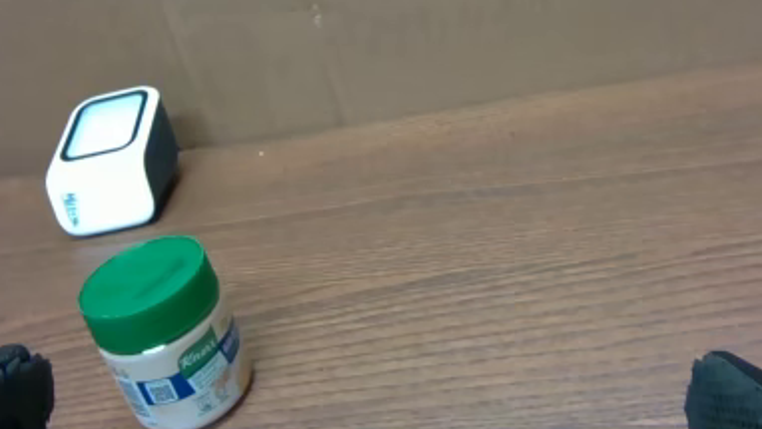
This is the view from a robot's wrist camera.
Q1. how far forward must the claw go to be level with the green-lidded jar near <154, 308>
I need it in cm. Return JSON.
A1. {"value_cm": 17.1}

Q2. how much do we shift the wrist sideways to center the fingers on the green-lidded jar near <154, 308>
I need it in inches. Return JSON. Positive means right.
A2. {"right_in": -4.2}

